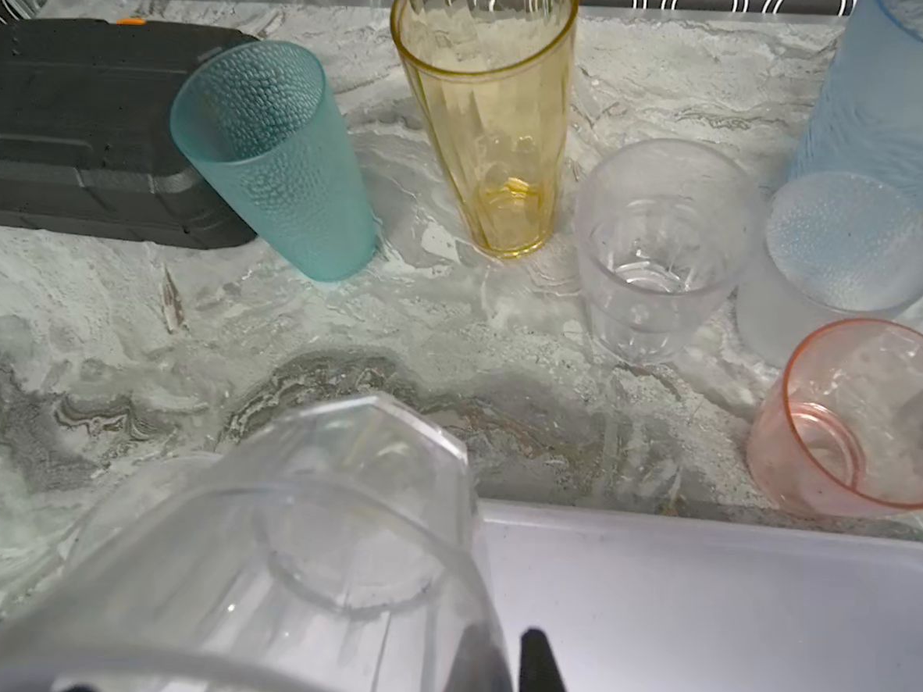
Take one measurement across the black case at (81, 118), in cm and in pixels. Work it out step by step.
Actual size ≈ 15.7 cm
Edges: (73, 232), (89, 19)
Size in the image = sqrt((89 - 73)^2 + (232 - 19)^2) = 214 px
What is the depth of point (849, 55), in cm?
24.0
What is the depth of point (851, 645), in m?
0.240
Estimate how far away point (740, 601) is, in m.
0.251
